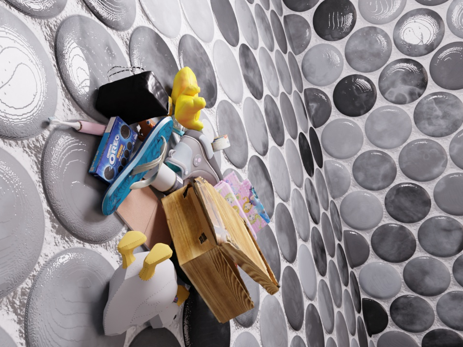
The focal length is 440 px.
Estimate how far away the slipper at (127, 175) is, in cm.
103.2
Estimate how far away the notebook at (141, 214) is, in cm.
112.0
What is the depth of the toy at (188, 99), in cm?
132.3
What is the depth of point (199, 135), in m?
1.323
